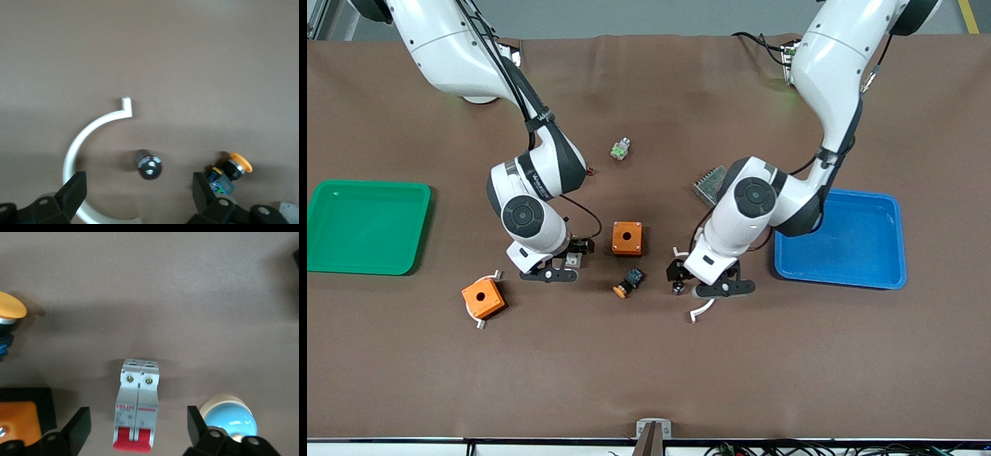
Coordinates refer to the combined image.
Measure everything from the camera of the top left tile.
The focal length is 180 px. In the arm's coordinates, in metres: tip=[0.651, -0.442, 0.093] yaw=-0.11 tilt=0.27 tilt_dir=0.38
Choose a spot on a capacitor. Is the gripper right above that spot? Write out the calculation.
Capacitor: at (149, 165)
Going straight down, the gripper lands at: (128, 160)
Offset right in the image ≈ 0.020 m
Offset up in the image ≈ 0.003 m
Image right, in the arm's axes = (cos(yaw), sin(yaw)) = (cos(-0.11), sin(-0.11)) = (0.994, -0.110)
Image up, in the arm's axes = (-sin(yaw), cos(yaw)) = (0.110, 0.994)
Move = offset right × image right + offset up × image up = 0.020 × (0.994, -0.110) + 0.003 × (0.110, 0.994) = (0.020, 0.001) m
Goal = tip + move = (0.651, -0.442) + (0.020, 0.001) = (0.671, -0.441) m
Length of the move = √(0.020² + 0.001²) = 0.02002 m
Lined up (within 0.02 m)? 0.02002 ≥ 0.02, so no
